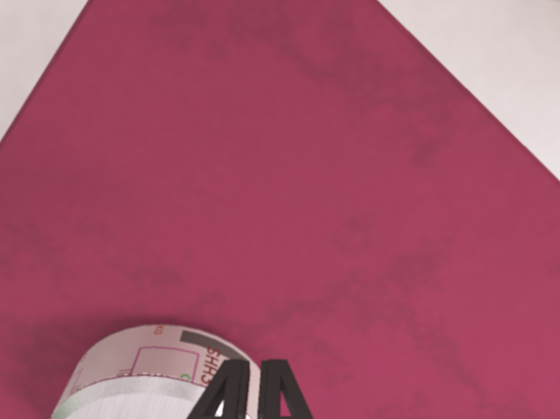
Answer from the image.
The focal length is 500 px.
Give me the depth of the can located at (147, 383). Answer in a sentence. I'd estimate 174 millimeters.
Looking at this photo, is the spot at pixel (245, 243) farther from the camera than the spot at pixel (271, 41)? Yes
quick q: the spot at pixel (108, 133) farther from cam than the spot at pixel (257, 340)? No
i need the depth for the spot at pixel (156, 219)
Answer in a sentence. It's 181 millimeters away.
Find the depth of the spot at pixel (540, 58). Answer in a sentence. It's about 815 millimeters away.
What depth does the camera see the spot at pixel (228, 90) at? Tell me briefly. Close to 157 millimeters.
